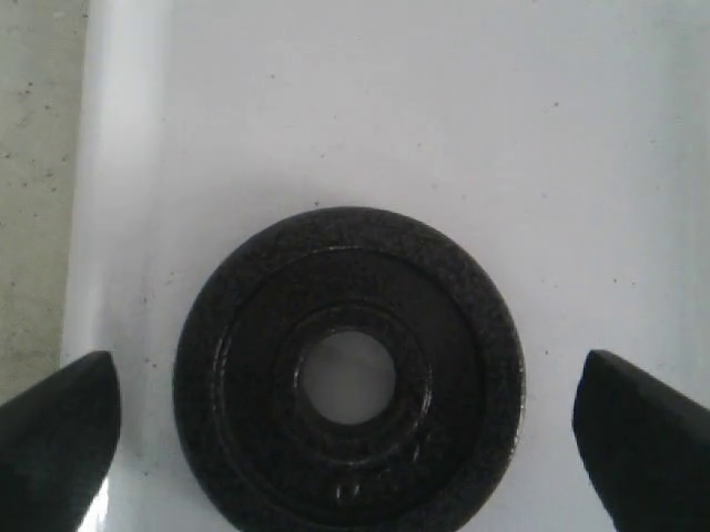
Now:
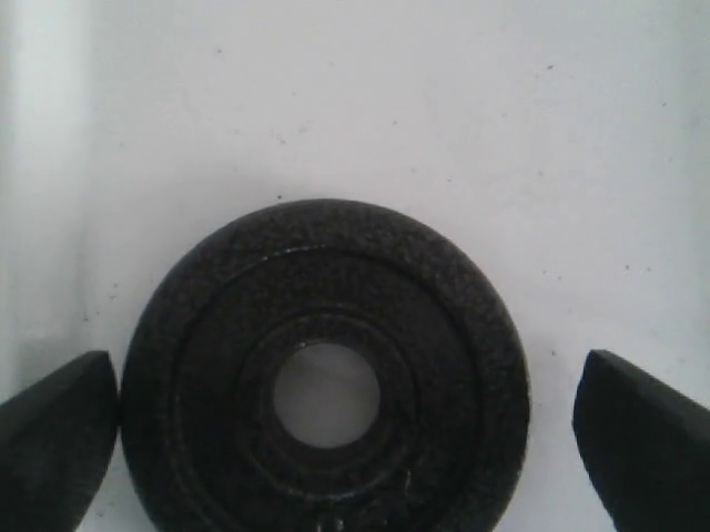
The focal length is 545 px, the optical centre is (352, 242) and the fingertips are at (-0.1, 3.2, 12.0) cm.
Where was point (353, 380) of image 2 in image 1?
[373, 365]
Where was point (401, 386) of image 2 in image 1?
[414, 370]
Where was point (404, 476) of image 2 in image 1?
[413, 449]
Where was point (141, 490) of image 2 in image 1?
[188, 449]
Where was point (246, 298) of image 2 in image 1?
[287, 289]
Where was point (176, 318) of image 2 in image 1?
[227, 303]
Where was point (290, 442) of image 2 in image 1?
[317, 417]
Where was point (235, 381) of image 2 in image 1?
[273, 359]
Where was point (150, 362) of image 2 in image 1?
[202, 340]
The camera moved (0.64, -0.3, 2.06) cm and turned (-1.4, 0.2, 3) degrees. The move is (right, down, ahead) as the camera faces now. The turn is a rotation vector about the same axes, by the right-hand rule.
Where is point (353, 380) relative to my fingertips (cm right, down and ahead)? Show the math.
Match in image 1: (373, 365)
Lens distortion: small
With the camera's turn undone = (373, 365) rotated by (1.4, -0.2, -3) degrees = (377, 350)
Shift in y = 350 - 380 = -30 px
Pixels from centre = 350 - 242 = 108 px
Depth = (focal length * move down - pixels from centre * move ahead) / shift = (545 * (-0.3) - 108 * 2.06) / (-30) = (-163.5 - 222.48) / (-30) = -385.98 / (-30) = 12.9 cm
Right of the camera = (x - centre x) * depth / focal length = (353 - 352) * 12.9 / 545 = 0.0 cm
Down from the camera = (y - centre y) * depth / focal length = (380 - 242) * 12.9 / 545 = 3.3 cm
Offset = (right, down, depth) - fingertips = (0.0, 3.3, 12.9) - (-0.1, 3.2, 12.0) = (0.1, 0.1, 0.9) cm
Between the fingers? maybe
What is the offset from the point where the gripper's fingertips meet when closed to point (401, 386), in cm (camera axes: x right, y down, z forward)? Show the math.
Match in image 1: (414, 370)
Lens distortion: small
With the camera's turn undone = (414, 370) rotated by (1.4, -0.2, -3) degrees = (418, 353)
Shift in y = 353 - 386 = -33 px
Pixels from centre = 353 - 242 = 111 px
Depth = (focal length * move down - pixels from centre * move ahead) / shift = (545 * (-0.3) - 111 * 2.06) / (-33) = (-163.5 - 228.66) / (-33) = -392.16 / (-33) = 11.9 cm
Right of the camera = (x - centre x) * depth / focal length = (401 - 352) * 11.9 / 545 = 1.1 cm
Down from the camera = (y - centre y) * depth / focal length = (386 - 242) * 11.9 / 545 = 3.1 cm
Offset = (right, down, depth) - fingertips = (1.1, 3.1, 11.9) - (-0.1, 3.2, 12.0) = (1.2, -0.1, -0.1) cm
Between the fingers? yes
